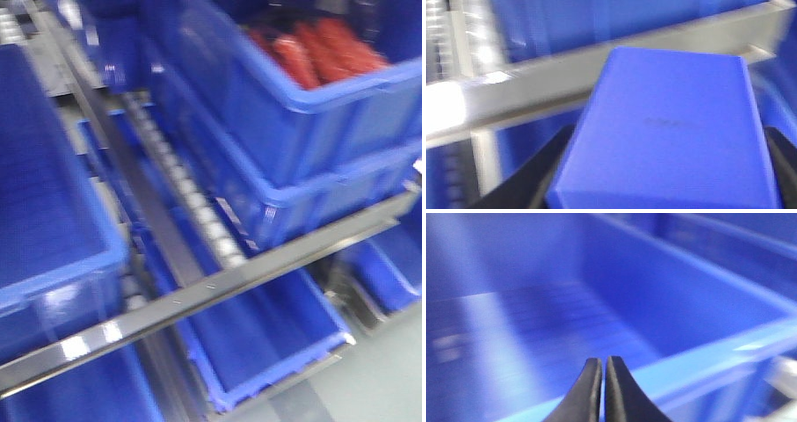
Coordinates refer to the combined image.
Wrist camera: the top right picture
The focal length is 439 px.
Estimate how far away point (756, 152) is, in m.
0.094
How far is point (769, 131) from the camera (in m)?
0.111
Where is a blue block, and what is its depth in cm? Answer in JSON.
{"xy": [672, 107], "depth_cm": 10.7}
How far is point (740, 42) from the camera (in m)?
0.659
